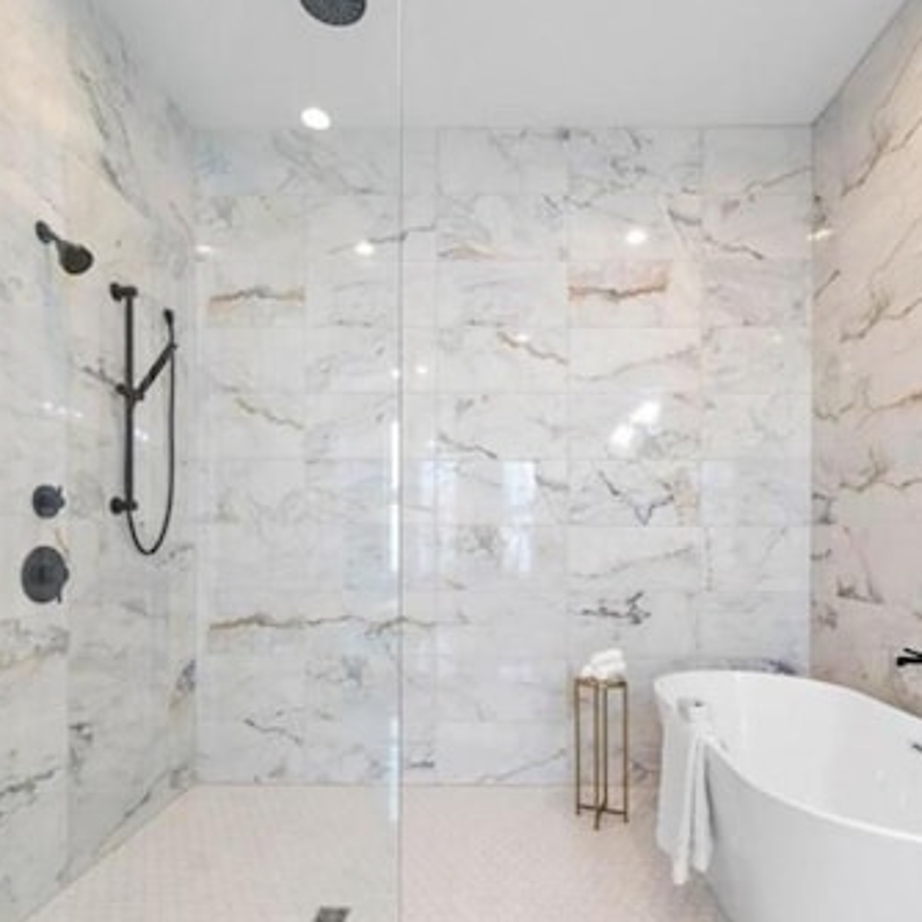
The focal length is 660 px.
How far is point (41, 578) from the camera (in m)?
1.78
